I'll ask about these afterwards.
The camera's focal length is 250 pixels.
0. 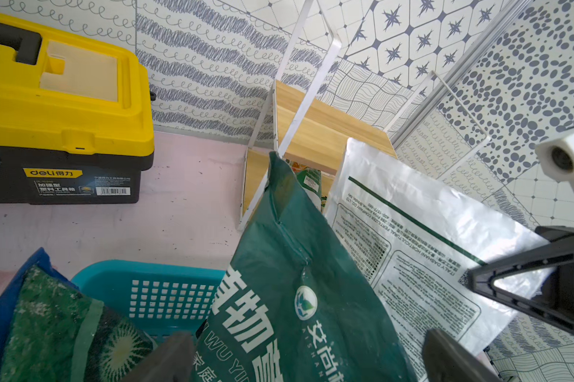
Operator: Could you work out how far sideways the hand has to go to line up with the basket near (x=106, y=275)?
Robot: Left by 0.22 m.
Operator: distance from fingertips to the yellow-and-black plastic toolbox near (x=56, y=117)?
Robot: 0.36 m.
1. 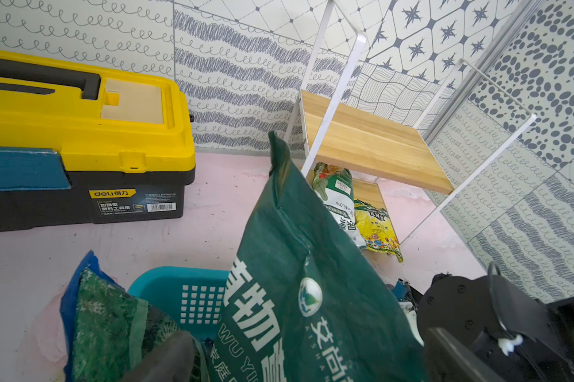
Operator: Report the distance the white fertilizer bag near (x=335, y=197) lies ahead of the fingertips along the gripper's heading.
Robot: 0.40 m.
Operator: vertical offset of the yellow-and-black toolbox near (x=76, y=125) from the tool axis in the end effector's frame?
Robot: Up by 0.04 m.
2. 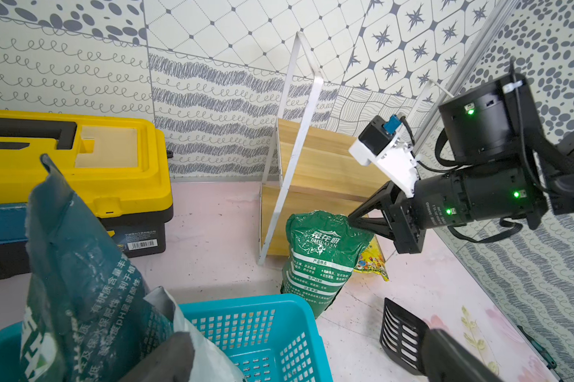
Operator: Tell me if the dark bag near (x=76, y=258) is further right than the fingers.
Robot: Nope.
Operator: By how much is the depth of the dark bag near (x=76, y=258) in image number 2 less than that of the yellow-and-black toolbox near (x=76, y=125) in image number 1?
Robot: 0.14 m.
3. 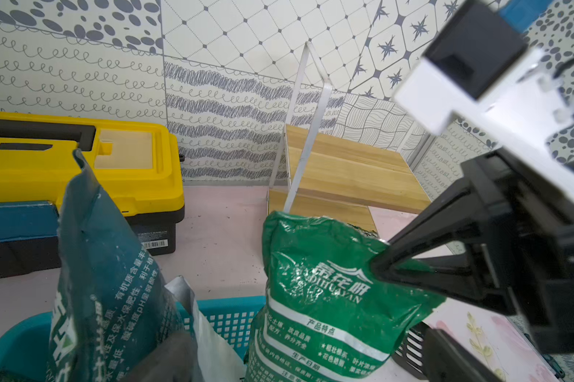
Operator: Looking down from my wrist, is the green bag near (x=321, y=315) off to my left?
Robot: Nope.
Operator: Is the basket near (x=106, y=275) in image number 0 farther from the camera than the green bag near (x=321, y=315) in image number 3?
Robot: Yep.
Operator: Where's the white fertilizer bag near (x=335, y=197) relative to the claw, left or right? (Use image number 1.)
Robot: Right.
